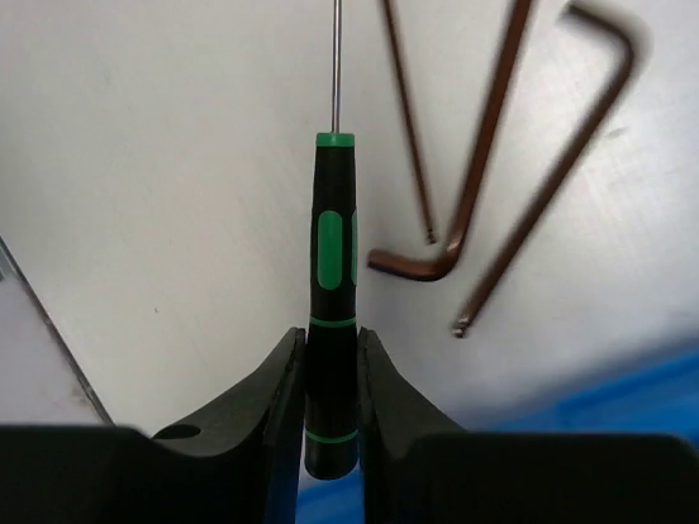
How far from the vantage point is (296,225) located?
0.27m

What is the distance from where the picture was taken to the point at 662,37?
0.21 metres

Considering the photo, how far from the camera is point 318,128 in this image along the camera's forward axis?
0.26m

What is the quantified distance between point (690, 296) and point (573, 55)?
4.83 inches

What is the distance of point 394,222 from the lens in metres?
0.26

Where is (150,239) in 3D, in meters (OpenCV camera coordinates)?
(-0.120, -0.013, 0.301)

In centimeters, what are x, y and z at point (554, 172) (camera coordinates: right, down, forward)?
(9.5, -4.1, 23.0)

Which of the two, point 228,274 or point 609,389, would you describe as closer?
point 609,389

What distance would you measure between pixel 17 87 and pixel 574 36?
0.31 metres

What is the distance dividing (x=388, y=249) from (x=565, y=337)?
9.9 centimetres

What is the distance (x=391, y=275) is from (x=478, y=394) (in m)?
0.08

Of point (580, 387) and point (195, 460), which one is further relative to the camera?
point (580, 387)

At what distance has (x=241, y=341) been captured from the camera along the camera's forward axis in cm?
29.6

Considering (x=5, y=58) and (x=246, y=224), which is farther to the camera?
(x=5, y=58)

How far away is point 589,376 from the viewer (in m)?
0.24

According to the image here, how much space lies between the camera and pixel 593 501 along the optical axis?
30 millimetres

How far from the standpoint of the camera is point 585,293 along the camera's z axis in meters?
0.24

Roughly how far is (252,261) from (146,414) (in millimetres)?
139

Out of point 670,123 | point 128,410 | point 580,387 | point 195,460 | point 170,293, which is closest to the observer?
point 195,460

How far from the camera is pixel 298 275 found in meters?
0.28

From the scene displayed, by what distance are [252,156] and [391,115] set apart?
0.258 feet

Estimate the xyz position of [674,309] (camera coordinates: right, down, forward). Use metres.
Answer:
(0.152, 0.022, 0.227)

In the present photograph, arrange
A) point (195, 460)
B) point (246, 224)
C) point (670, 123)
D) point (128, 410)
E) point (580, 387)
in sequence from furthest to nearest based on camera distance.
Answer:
point (128, 410) > point (246, 224) > point (580, 387) > point (670, 123) > point (195, 460)
